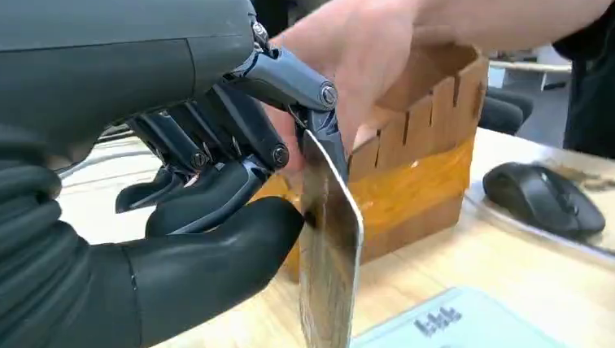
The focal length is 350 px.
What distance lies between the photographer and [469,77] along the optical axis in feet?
0.73

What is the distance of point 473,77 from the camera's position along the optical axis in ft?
0.74

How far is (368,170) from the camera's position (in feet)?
0.68

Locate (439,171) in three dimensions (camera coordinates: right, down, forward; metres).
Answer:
(0.092, -0.002, 0.242)

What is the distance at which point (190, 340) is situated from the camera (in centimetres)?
18.5

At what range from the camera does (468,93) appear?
0.749 feet

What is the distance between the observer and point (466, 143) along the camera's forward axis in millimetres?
246

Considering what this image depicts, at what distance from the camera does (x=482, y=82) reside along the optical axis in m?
0.23

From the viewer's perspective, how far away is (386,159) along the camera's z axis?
0.697 ft

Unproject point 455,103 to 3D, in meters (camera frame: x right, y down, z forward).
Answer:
(0.097, -0.046, 0.226)

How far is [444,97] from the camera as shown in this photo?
218 millimetres

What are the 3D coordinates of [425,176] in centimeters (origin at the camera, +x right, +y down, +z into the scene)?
(8.0, 0.1, 23.6)
